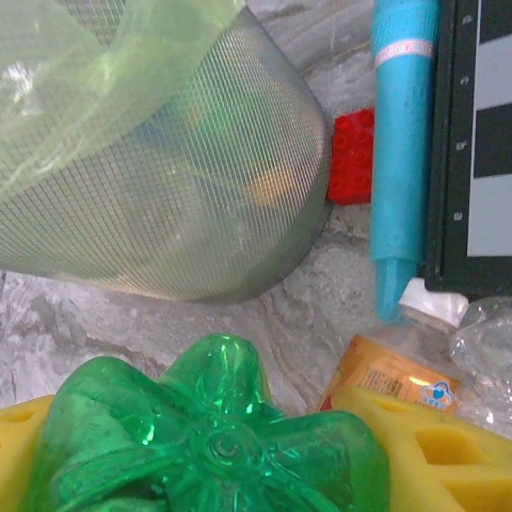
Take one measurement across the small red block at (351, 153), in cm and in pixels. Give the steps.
Physical span: about 6.6 cm
Endpoints: (349, 205), (353, 112)
Apparent span = sqrt((353 - 349)^2 + (205 - 112)^2) = 93 px
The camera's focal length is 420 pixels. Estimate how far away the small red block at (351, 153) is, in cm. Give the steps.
Distance from the camera = focal length * physical span / apparent span = 420 * 6.6 / 93 = 29.8 cm
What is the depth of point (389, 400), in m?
0.09
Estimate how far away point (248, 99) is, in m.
0.23
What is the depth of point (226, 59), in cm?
21.0
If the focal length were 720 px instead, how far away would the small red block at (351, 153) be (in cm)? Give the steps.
Distance from the camera = focal length * physical span / apparent span = 720 * 6.6 / 93 = 51.1 cm
